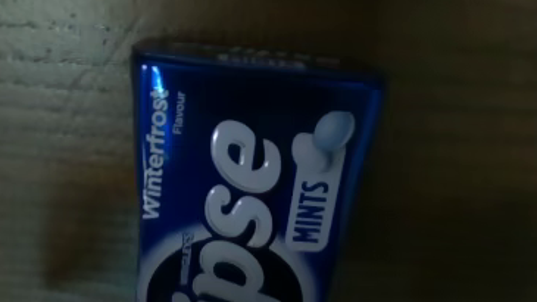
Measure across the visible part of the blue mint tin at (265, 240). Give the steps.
Physical span ~ 3.2 cm
Endpoints: (141, 236), (340, 243)
Span in the image = sqrt((340 - 141)**2 + (243 - 236)**2) = 199 px
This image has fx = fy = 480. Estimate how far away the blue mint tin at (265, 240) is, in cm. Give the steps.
Distance = focal length * physical span / span in the image = 480 * 3.2 / 199 = 7.7 cm
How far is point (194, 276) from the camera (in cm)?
7.8
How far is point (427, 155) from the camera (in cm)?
9.4
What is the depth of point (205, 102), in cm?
7.0
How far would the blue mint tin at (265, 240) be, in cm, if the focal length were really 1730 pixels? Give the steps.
Distance = focal length * physical span / span in the image = 1730 * 3.2 / 199 = 27.8 cm
